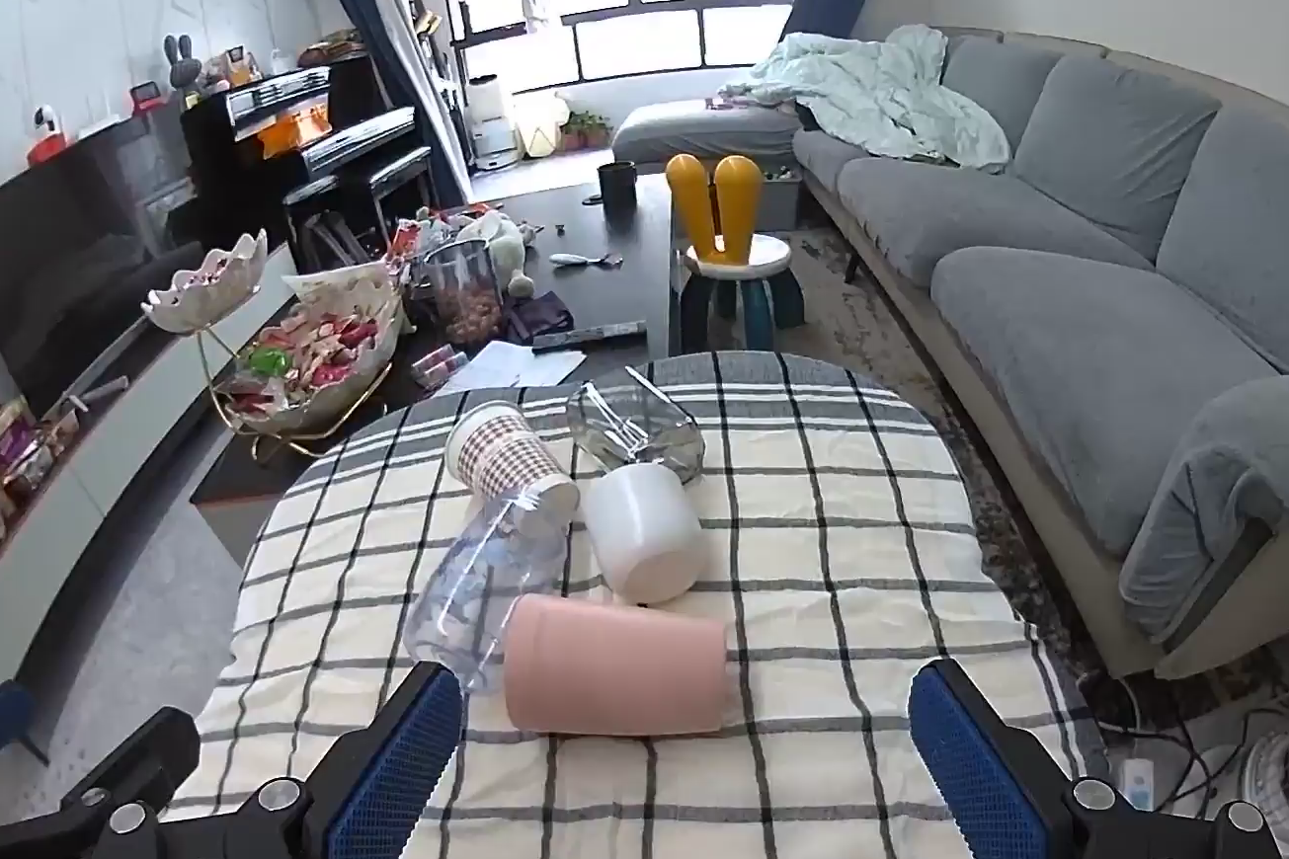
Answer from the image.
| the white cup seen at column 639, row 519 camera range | 356 millimeters |
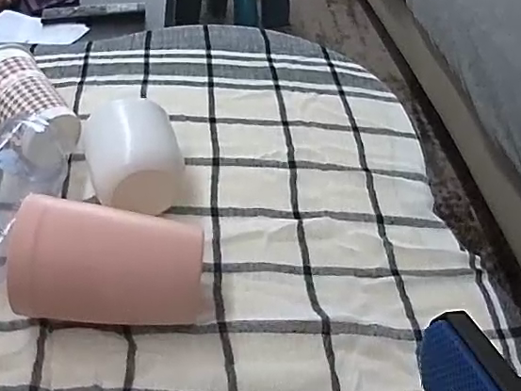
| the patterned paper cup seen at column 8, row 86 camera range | 447 millimeters |
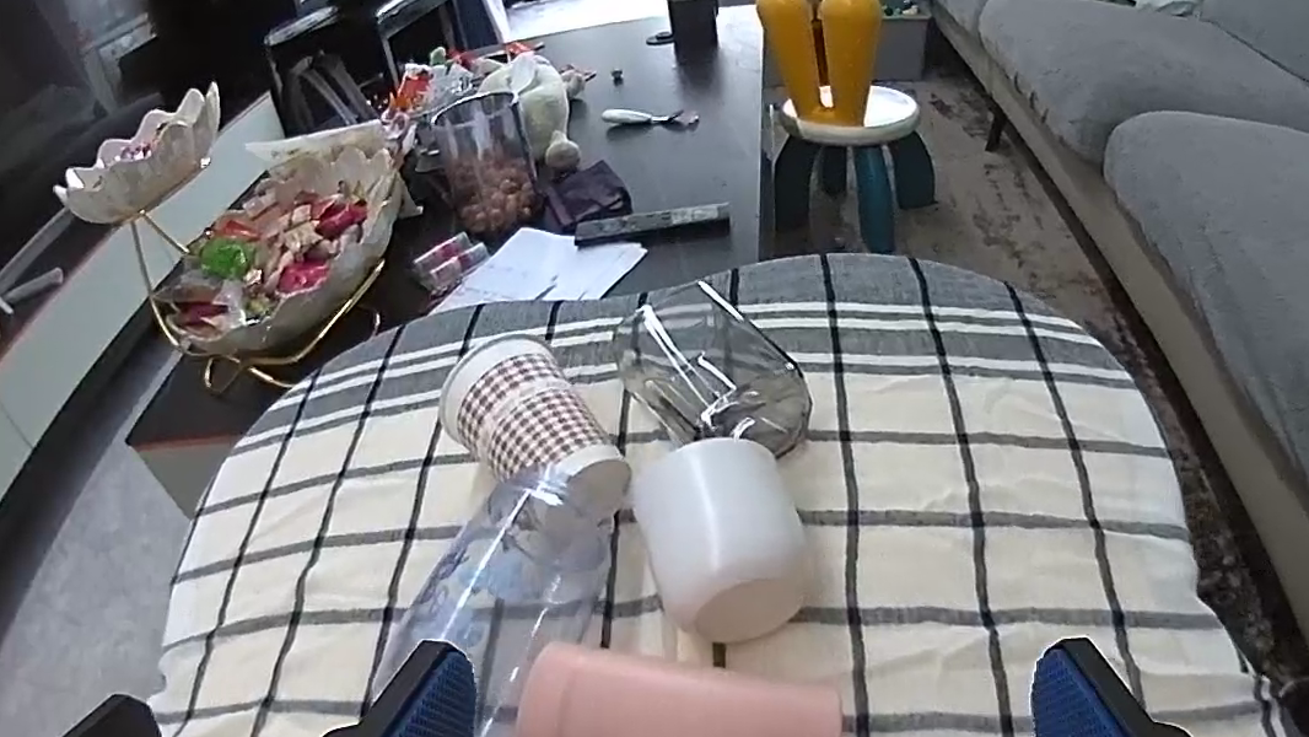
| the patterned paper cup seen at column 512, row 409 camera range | 353 millimeters |
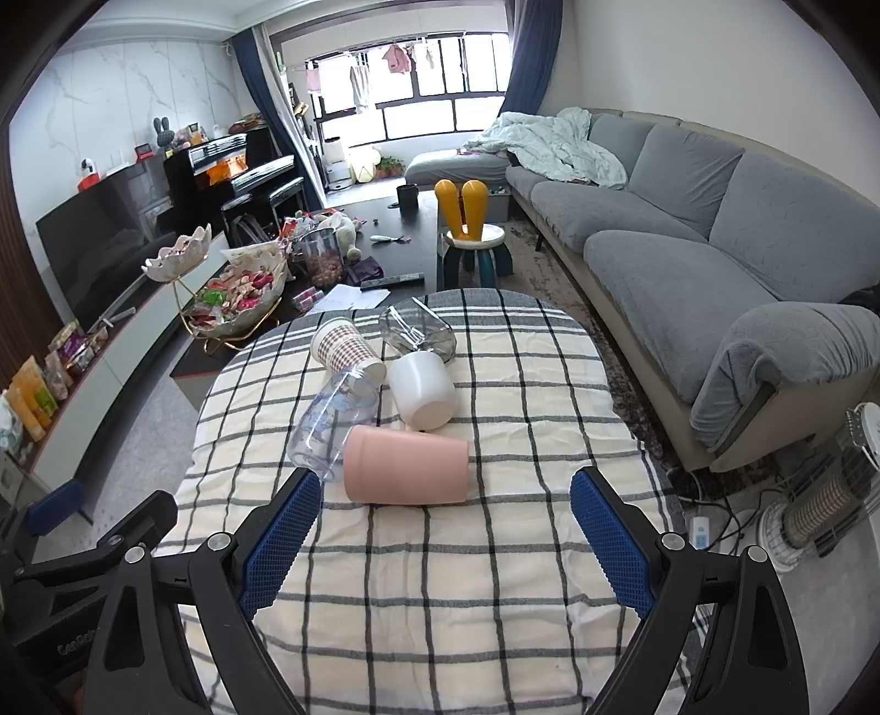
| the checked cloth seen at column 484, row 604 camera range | 238 millimeters |
